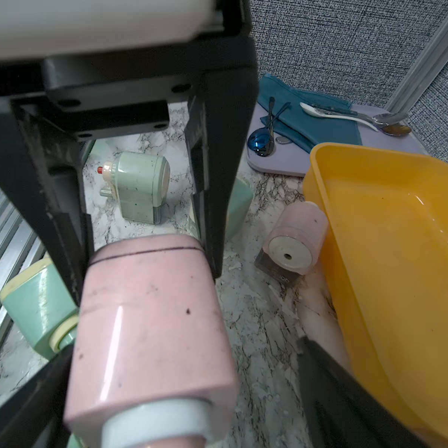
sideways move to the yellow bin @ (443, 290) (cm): 35.5 to the right
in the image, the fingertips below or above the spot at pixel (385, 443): above
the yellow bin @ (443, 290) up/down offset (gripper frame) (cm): 15.4 down
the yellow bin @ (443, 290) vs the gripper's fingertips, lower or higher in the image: higher
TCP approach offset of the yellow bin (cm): 21.2
